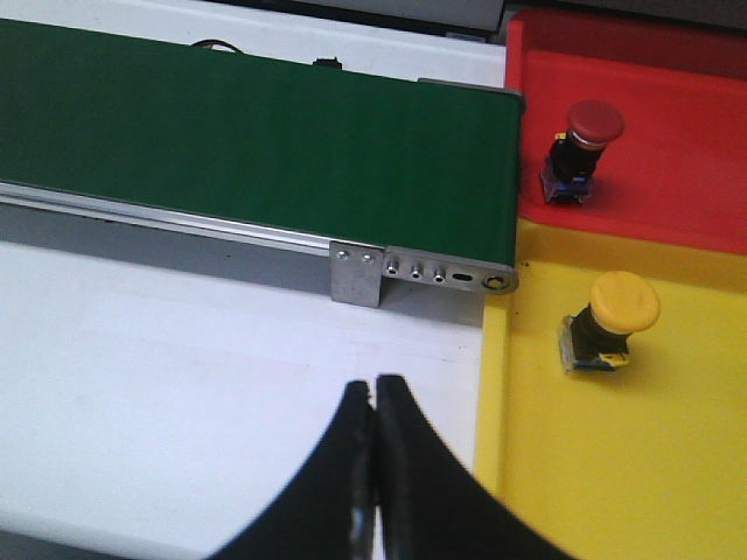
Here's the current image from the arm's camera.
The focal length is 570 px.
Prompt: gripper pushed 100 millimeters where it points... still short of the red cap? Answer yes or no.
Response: Yes

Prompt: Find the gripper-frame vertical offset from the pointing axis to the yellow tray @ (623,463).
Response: Nudge it 159 millimeters down.

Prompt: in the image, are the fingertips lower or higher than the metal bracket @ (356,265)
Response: In the image, the fingertips appear lower than the metal bracket @ (356,265).

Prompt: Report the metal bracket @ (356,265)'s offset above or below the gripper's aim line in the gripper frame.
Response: Shift 53 millimeters down.

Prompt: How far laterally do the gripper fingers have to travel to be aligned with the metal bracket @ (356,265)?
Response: Probably 13 millimeters left.

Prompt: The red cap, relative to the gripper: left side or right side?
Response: Pretty sure it's right.

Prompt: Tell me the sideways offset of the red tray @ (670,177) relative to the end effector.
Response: My estimate is 238 millimeters right.

